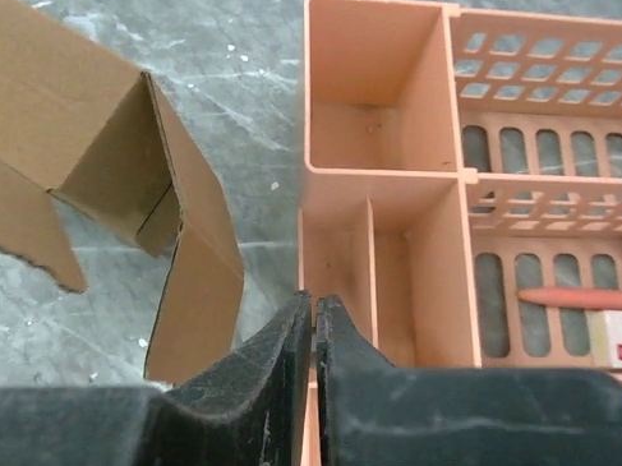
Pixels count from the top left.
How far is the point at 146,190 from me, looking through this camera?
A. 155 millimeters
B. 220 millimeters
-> B
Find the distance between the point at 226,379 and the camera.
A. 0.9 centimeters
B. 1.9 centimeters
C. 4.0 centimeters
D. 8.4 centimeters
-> D
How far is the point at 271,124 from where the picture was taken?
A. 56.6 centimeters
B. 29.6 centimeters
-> B
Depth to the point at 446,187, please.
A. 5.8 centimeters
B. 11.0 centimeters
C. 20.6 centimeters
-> C
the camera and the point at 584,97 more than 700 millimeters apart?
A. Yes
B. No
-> B
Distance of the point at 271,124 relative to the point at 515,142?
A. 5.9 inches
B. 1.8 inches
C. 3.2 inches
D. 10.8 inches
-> A
